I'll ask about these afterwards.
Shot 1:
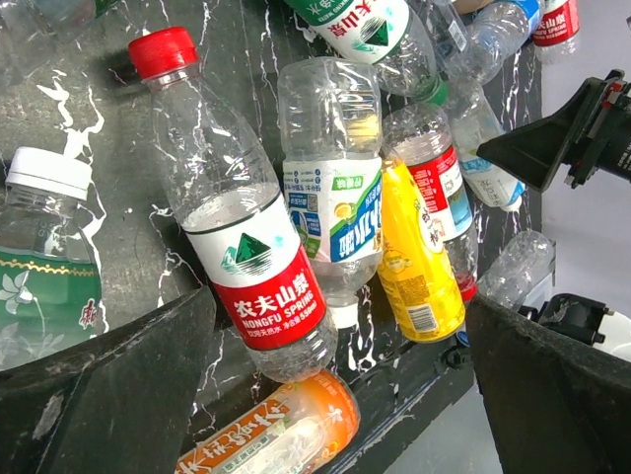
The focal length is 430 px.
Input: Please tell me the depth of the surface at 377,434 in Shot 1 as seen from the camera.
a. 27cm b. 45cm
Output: b
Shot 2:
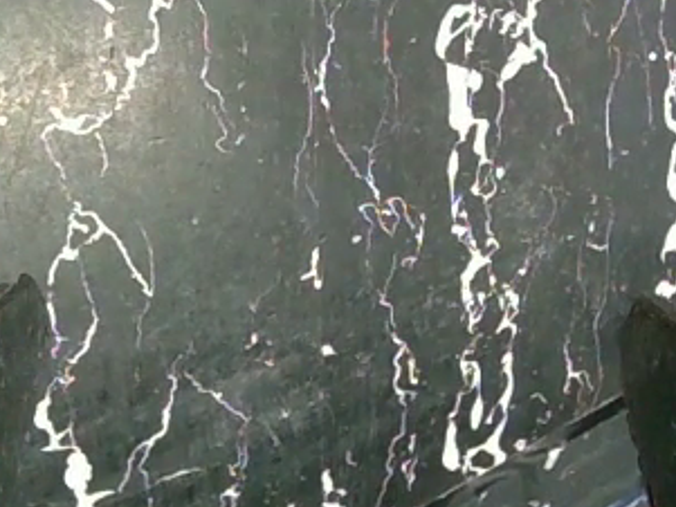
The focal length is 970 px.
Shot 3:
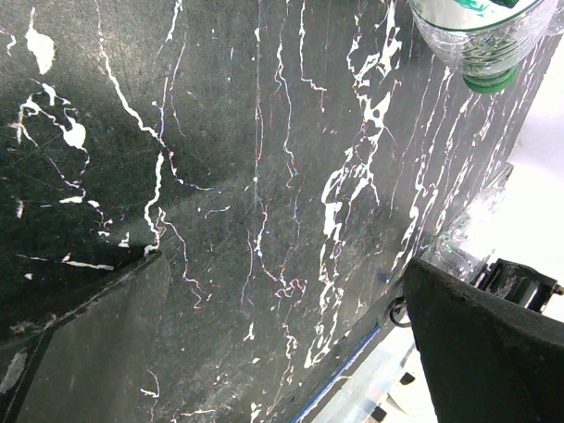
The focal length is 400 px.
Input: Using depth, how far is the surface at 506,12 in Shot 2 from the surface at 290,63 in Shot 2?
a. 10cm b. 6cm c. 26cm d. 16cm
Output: a
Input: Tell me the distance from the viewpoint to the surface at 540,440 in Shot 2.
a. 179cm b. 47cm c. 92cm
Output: b
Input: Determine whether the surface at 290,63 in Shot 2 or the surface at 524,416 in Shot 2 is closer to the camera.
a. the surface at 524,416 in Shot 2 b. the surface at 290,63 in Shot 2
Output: b
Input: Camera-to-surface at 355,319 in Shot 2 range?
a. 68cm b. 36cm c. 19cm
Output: b
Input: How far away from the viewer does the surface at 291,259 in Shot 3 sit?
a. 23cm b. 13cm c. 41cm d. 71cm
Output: a
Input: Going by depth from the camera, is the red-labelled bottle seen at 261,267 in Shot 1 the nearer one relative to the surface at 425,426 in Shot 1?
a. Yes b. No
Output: a
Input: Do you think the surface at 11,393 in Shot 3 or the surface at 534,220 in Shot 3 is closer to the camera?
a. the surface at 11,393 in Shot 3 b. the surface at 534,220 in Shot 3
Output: a
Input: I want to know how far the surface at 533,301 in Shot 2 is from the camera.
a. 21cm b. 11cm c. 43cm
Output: c
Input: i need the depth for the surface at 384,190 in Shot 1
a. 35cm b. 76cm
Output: a
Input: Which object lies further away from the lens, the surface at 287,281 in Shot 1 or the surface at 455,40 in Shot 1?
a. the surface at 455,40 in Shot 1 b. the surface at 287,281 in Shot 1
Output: a
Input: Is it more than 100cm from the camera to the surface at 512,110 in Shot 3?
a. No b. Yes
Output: a
